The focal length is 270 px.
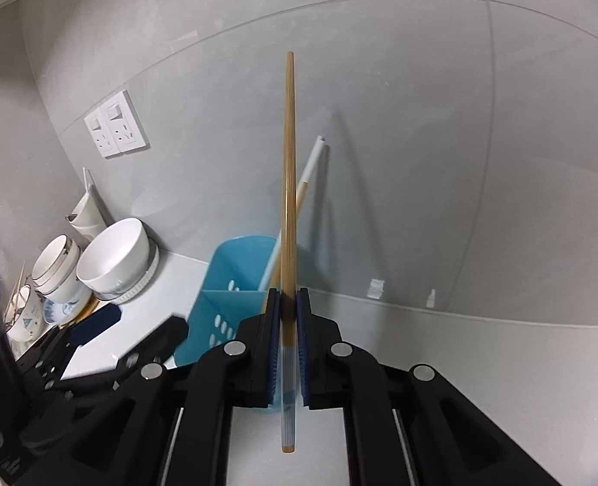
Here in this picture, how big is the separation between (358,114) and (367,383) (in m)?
0.169

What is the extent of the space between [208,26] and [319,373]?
242 mm

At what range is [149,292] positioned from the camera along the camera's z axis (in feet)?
1.450

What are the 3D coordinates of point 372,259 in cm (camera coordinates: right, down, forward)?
(7.8, 1.7, 27.3)

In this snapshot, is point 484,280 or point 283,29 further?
point 484,280

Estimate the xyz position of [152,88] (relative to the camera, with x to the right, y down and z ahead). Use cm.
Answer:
(-15.8, -16.6, 21.8)

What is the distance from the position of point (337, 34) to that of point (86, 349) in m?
0.596

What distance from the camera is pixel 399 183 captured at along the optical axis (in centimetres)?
19.7

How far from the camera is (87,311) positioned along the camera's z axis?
16.77 inches

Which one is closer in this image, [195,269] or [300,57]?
[300,57]

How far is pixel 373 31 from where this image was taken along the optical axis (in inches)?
4.79

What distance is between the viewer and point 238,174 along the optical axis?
0.262 metres

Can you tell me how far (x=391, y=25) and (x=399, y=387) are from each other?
184mm

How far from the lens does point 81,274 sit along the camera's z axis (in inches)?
15.67

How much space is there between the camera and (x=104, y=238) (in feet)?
1.552

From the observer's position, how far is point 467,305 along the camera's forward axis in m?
0.261

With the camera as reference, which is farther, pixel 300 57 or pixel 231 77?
pixel 231 77

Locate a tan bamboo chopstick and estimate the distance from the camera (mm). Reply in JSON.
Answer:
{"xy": [288, 176], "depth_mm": 131}
